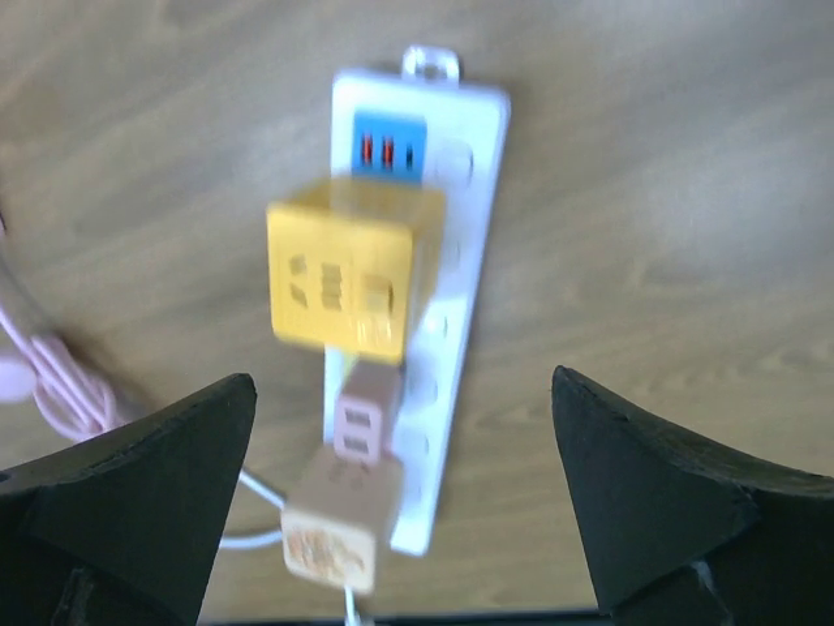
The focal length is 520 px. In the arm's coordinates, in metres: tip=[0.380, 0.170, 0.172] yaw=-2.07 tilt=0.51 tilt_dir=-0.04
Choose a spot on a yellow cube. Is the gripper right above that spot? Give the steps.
Yellow cube: pixel (355, 241)
Spot straight below the gripper: (464, 263)
Gap right in the picture ≈ -0.031 m
Gap up in the picture ≈ 0.026 m
Picture right, in the arm's axes = (cos(yaw), sin(yaw)) = (cos(-2.07), sin(-2.07)) = (-0.479, -0.878)
Picture up, in the arm's axes = (-sin(yaw), cos(yaw)) = (0.878, -0.479)
Move = gap right × picture right + gap up × picture up = -0.031 × (-0.479, -0.878) + 0.026 × (0.878, -0.479) = (0.038, 0.015) m
New position = tip + move = (0.380, 0.170) + (0.038, 0.015) = (0.418, 0.185) m
Length of the move = √(0.038² + 0.015²) = 0.041 m
Lined up (within 0.02 m)? 0.041 ≥ 0.02, so no
